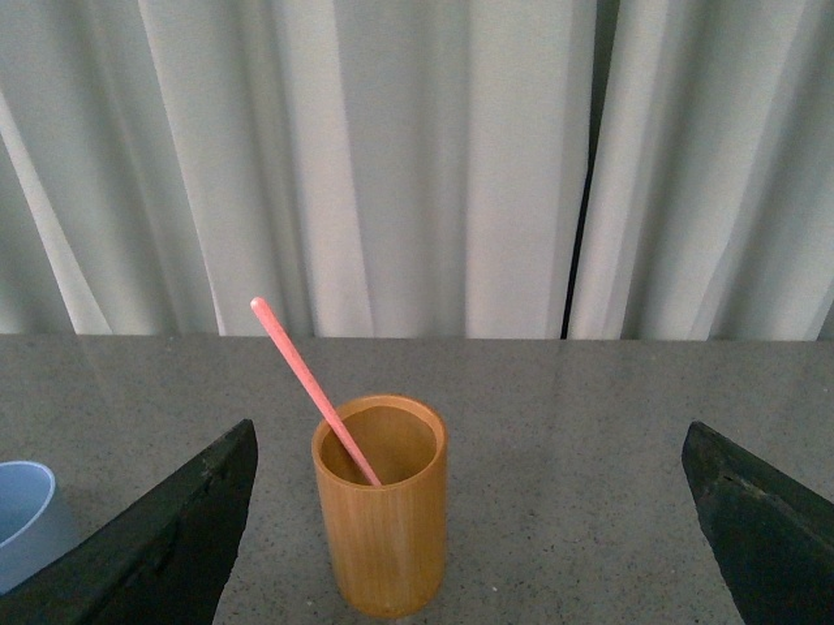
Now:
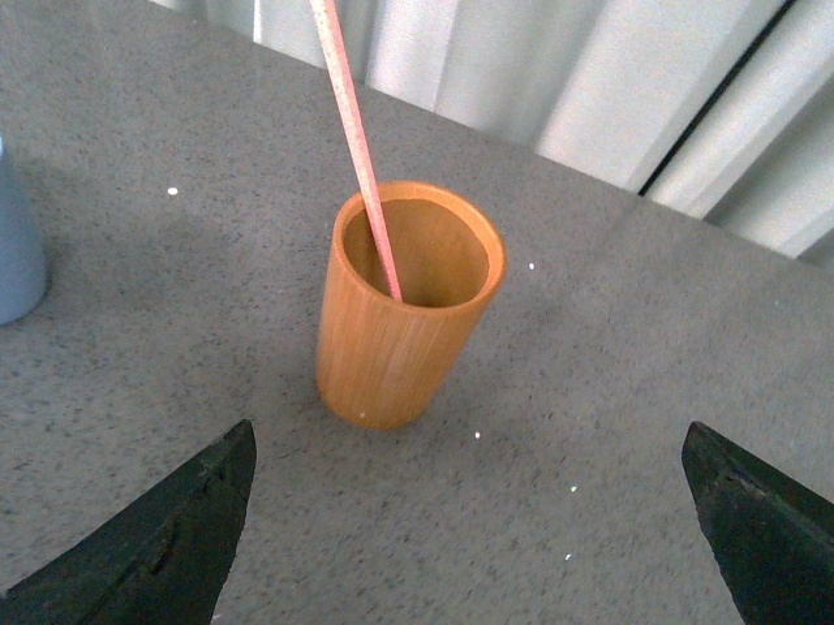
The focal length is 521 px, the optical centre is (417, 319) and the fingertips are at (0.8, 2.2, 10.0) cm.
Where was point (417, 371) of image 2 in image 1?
[413, 543]
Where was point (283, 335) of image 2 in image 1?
[301, 560]
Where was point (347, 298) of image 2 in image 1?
[336, 500]
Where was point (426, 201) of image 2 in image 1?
[375, 407]
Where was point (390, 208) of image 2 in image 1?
[351, 423]
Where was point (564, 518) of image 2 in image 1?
out of view
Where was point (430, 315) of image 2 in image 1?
[401, 487]
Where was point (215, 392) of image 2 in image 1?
out of view
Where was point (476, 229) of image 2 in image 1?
[417, 413]
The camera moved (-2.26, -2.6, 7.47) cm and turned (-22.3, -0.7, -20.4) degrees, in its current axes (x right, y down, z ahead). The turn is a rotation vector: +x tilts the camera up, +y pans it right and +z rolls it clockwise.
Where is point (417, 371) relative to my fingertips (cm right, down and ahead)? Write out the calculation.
Match in image 1: (413, 543)
Lens distortion: small
With the camera's turn undone = (413, 543) rotated by (22.3, 0.7, 20.4) degrees = (382, 319)
Shift in y = 319 - 371 = -52 px
Pixels from centre = 319 - 319 = 0 px
Depth = (focal length * move down - pixels from centre * move ahead) / shift = (521 * (-2.6) - 0 * 7.47) / (-52) = (-1354.6 - 0) / (-52) = -1354.6 / (-52) = 26.0 cm
Right of the camera = (x - centre x) * depth / focal length = (417 - 417) * 26.0 / 521 = 0.0 cm
Down from the camera = (y - centre y) * depth / focal length = (371 - 319) * 26.0 / 521 = 2.6 cm
From the fingertips = (right, down, depth) - fingertips = (0.0, 2.6, 26.0) - (0.8, 2.2, 10.0) = (-0.8, 0.4, 16.0) cm
Would the fingertips close on that exact spot? no
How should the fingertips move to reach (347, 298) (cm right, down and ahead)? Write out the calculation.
Match in image 1: (336, 500)
Lens distortion: small
With the camera's turn undone = (336, 500) rotated by (22.3, 0.7, 20.4) degrees = (326, 258)
Shift in y = 258 - 298 = -40 px
Pixels from centre = 258 - 319 = -61 px
Depth = (focal length * move down - pixels from centre * move ahead) / shift = (521 * (-2.6) - (-61) * 7.47) / (-40) = (-1354.6 - (-455.67)) / (-40) = -898.93 / (-40) = 22.5 cm
Right of the camera = (x - centre x) * depth / focal length = (347 - 417) * 22.5 / 521 = -3.0 cm
Down from the camera = (y - centre y) * depth / focal length = (298 - 319) * 22.5 / 521 = -0.9 cm
From the fingertips = (right, down, depth) - fingertips = (-3.0, -0.9, 22.5) - (0.8, 2.2, 10.0) = (-3.8, -3.1, 12.5) cm
Would the fingertips close on that exact spot? no
